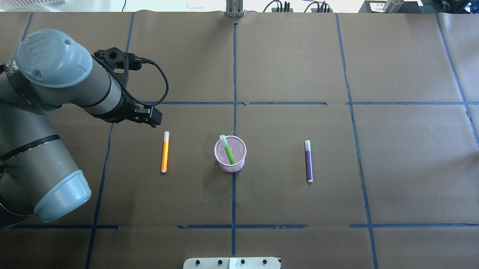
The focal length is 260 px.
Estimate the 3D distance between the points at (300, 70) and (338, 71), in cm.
13.7
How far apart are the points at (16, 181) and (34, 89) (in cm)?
12.8
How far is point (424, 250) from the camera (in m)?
0.74
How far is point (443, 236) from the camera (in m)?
0.76
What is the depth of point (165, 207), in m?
0.77
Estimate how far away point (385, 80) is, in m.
0.94
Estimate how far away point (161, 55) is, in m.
0.97
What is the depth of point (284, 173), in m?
0.81
